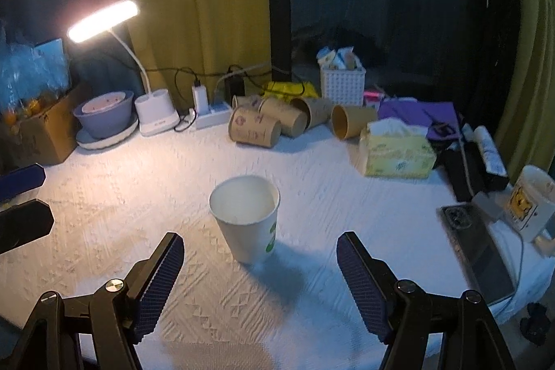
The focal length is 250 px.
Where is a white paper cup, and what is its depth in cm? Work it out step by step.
Location: (244, 205)
Edge pixels: (233, 177), (270, 252)
Size in the image = sqrt((270 - 233)^2 + (252 - 177)^2) = 84 px
Actual size ≈ 9.1 cm
Depth = focal length * actual size / size in the image = 250 * 9.1 / 84 = 27.1 cm
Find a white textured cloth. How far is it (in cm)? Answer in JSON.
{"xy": [274, 330], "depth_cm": 20.3}
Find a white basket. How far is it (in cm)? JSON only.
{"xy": [339, 85], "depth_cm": 51.3}
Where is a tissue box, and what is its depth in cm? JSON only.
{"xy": [407, 157], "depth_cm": 34.0}
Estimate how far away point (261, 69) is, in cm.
58.1
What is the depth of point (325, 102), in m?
0.512
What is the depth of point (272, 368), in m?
0.170
